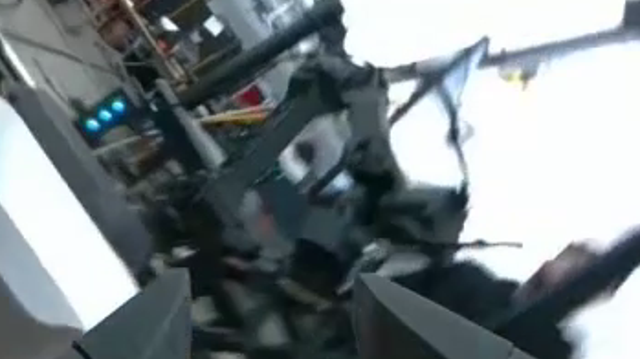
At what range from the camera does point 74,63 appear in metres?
3.476

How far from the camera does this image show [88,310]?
399 millimetres

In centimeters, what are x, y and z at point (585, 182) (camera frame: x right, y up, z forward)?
(129.2, -1.6, 319.0)

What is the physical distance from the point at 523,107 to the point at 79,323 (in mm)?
3269

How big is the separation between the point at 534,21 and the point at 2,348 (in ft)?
11.567

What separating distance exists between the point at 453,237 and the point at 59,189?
0.341m

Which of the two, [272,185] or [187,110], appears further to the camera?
[187,110]

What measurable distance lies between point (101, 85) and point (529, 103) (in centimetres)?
247.4

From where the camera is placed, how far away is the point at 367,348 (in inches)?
3.92

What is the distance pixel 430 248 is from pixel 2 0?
338.3 cm

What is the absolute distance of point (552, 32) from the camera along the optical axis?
339.1 centimetres

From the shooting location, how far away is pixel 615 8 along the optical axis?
3266 millimetres

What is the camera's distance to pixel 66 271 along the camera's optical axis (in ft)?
1.319

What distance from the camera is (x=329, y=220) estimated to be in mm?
566

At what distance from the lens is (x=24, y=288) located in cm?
33.6

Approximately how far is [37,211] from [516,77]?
10.694 feet

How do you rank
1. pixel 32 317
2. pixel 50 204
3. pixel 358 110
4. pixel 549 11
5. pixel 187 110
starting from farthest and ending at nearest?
pixel 549 11 > pixel 187 110 > pixel 358 110 > pixel 50 204 > pixel 32 317

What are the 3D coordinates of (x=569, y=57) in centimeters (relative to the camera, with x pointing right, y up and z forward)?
(124.2, 61.8, 327.2)

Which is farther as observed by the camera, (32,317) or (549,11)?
(549,11)

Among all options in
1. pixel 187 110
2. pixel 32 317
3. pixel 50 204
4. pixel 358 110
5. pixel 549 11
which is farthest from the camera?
pixel 549 11

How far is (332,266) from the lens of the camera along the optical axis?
1.854 feet

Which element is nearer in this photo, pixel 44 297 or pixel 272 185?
pixel 44 297

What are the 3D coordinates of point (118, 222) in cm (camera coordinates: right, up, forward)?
(-19.4, -4.1, 54.9)
